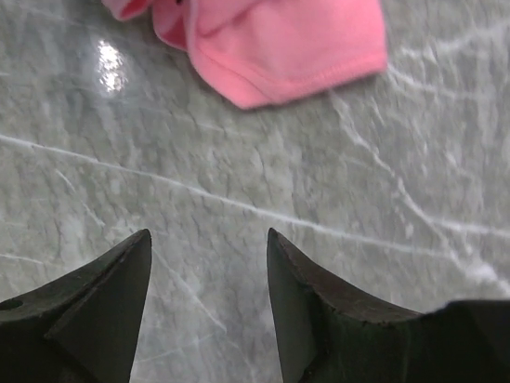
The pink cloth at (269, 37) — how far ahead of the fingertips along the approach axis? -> About 11.1 cm, forward only.
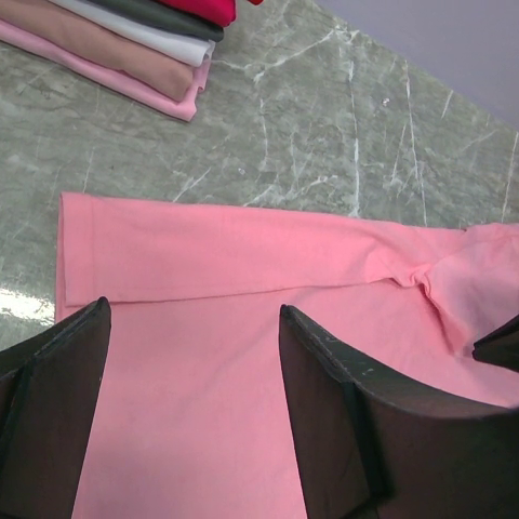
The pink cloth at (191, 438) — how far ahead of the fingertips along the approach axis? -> About 2.5 cm, forward only.
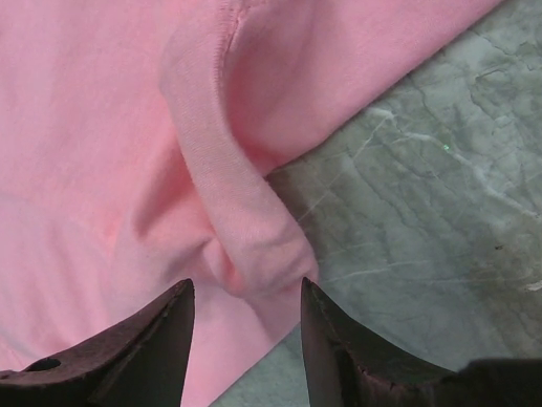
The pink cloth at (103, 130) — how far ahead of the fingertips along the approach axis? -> About 5.5 cm, forward only.
